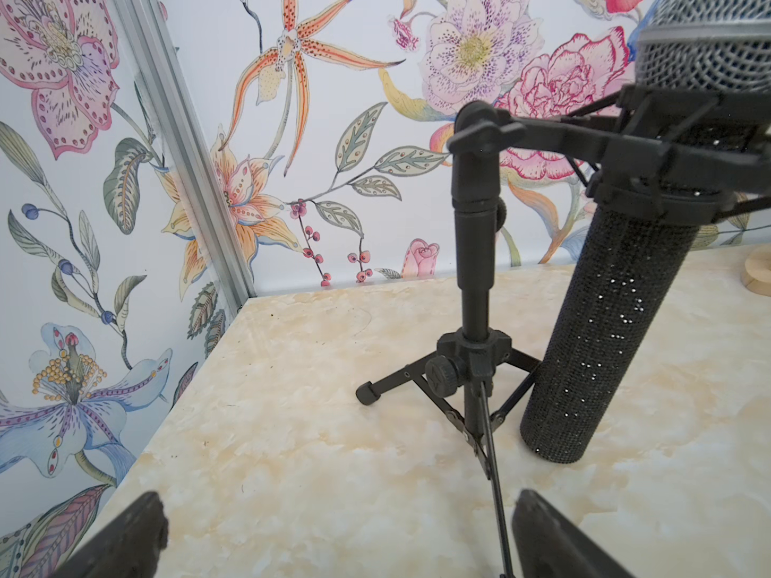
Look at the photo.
Question: In this image, is the small black tripod at pixel (471, 352) less than 20 cm from the tips of the fingers?
Answer: yep

Question: quick one: wrist camera frame, up or down for the fingers to point at the mic at pixel (715, 47)
Answer: up

Question: How far to the side of the end effector does the mic at pixel (715, 47) lie?
Answer: right 12.1 cm

Question: the depth at the mic at pixel (715, 47)?
Answer: 11.5 cm

